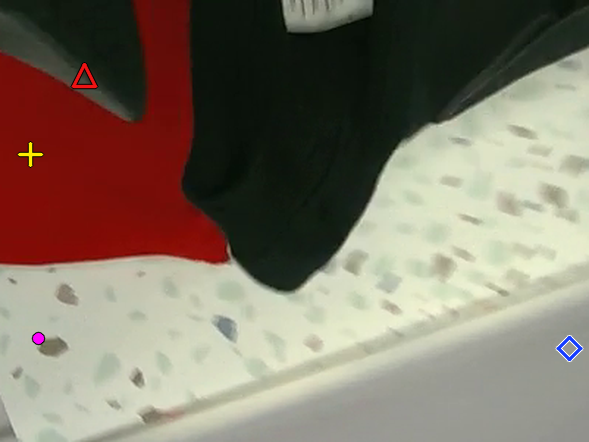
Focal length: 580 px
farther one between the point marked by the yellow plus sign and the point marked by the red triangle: The point marked by the yellow plus sign.
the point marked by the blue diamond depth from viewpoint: 455 mm.
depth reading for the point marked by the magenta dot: 432 mm.
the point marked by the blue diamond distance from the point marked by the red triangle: 448 mm.
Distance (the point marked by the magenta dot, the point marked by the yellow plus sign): 143 mm.
